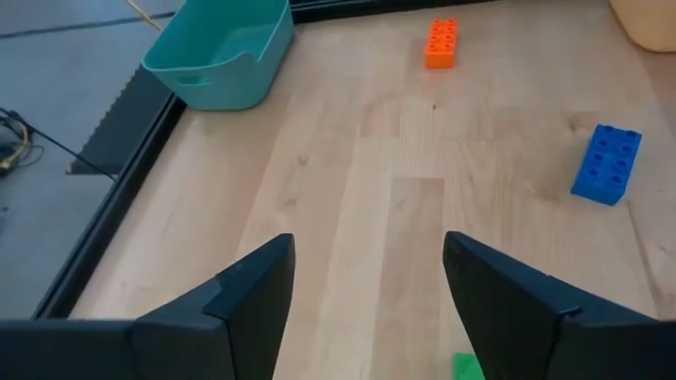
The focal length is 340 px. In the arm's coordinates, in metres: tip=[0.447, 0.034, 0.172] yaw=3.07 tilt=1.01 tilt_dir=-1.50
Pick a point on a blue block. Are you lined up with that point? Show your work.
Blue block: at (602, 179)
Where the gripper would land, going straight down: (408, 361)
Offset right in the image ≈ 0.163 m
Offset up in the image ≈ 0.116 m
Image right, in the arm's axes = (cos(yaw), sin(yaw)) = (cos(3.07), sin(3.07)) = (-0.997, 0.072)
Image up, in the arm's axes = (-sin(yaw), cos(yaw)) = (-0.072, -0.997)
Move = offset right × image right + offset up × image up = 0.163 × (-0.997, 0.072) + 0.116 × (-0.072, -0.997) = (-0.171, -0.104) m
New position = tip + move = (0.447, 0.034) + (-0.171, -0.104) = (0.276, -0.070) m
Distance to move = √((-0.171)² + (-0.104)²) = 0.200 m
Lined up (within 0.02 m)? 0.200 ≥ 0.02, so no
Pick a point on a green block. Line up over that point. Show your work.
Green block: at (466, 362)
Where the gripper would land, going straight down: (408, 361)
Offset right in the image ≈ 0.036 m
Offset up in the image ≈ -0.007 m
Image right, in the arm's axes = (cos(yaw), sin(yaw)) = (cos(3.07), sin(3.07)) = (-0.997, 0.072)
Image up, in the arm's axes = (-sin(yaw), cos(yaw)) = (-0.072, -0.997)
Move = offset right × image right + offset up × image up = 0.036 × (-0.997, 0.072) + (-0.007) × (-0.072, -0.997) = (-0.035, 0.010) m
New position = tip + move = (0.447, 0.034) + (-0.035, 0.010) = (0.412, 0.044) m
Distance to move = √((-0.035)² + 0.010²) = 0.036 m
Lined up to begin with (within 0.02 m)? 0.036 ≥ 0.02, so no
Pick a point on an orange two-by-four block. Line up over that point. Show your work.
Orange two-by-four block: at (439, 49)
Where the gripper would land, going straight down: (408, 361)
Offset right in the image ≈ 0.074 m
Offset up in the image ≈ 0.314 m
Image right, in the arm's axes = (cos(yaw), sin(yaw)) = (cos(3.07), sin(3.07)) = (-0.997, 0.072)
Image up, in the arm's axes = (-sin(yaw), cos(yaw)) = (-0.072, -0.997)
Move = offset right × image right + offset up × image up = 0.074 × (-0.997, 0.072) + 0.314 × (-0.072, -0.997) = (-0.096, -0.308) m
New position = tip + move = (0.447, 0.034) + (-0.096, -0.308) = (0.351, -0.274) m
Distance to move = √((-0.096)² + (-0.308)²) = 0.323 m
Lined up to begin with (within 0.02 m)? 0.323 ≥ 0.02, so no
